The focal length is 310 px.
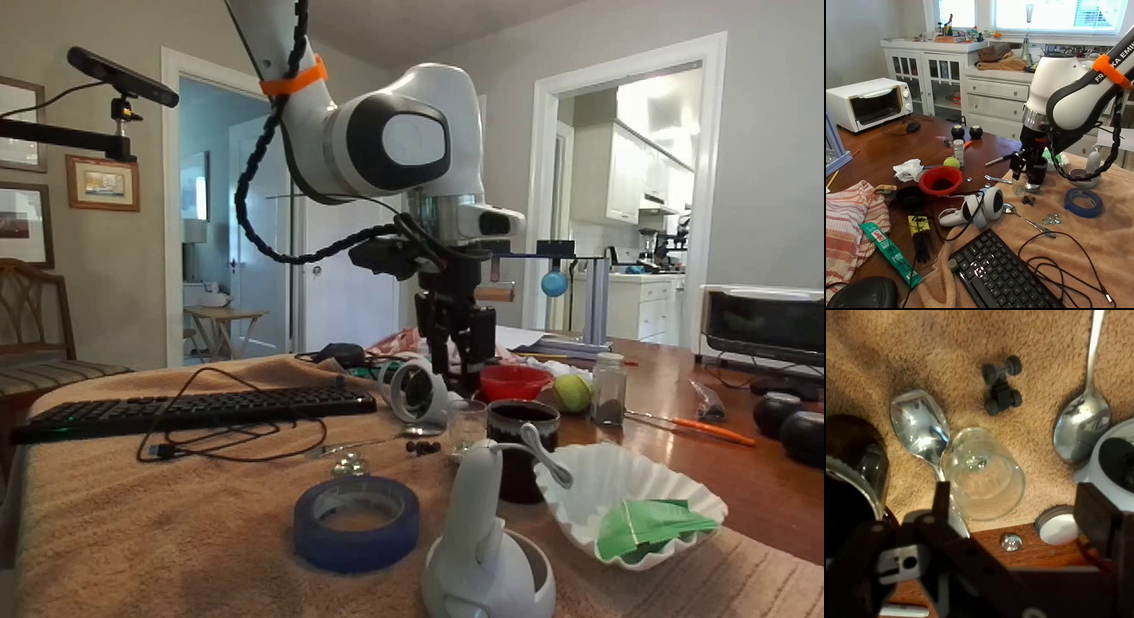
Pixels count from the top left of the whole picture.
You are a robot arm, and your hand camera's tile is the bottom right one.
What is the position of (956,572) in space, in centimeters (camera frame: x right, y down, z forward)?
(-0.7, 3.1, 8.9)

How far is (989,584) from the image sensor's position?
8.0 centimetres

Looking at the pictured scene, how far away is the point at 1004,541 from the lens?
12.06 inches

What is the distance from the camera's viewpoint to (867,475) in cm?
16.8

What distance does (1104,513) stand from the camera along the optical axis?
13.8 centimetres

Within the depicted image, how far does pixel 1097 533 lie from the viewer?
0.474 ft

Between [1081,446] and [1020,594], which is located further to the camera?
[1081,446]

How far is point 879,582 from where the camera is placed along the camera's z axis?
0.357ft

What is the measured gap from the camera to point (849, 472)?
15.6 centimetres

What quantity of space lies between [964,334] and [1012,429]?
78 millimetres

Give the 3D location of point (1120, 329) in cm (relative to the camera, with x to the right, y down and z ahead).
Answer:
(9.5, -9.2, 22.3)

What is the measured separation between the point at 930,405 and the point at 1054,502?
14.7cm

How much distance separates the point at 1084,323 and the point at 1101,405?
0.061 metres

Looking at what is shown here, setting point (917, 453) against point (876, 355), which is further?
point (917, 453)

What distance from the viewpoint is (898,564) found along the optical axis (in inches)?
4.41

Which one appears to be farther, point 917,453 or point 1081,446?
point 1081,446

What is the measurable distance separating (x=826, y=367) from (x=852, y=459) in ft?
0.265
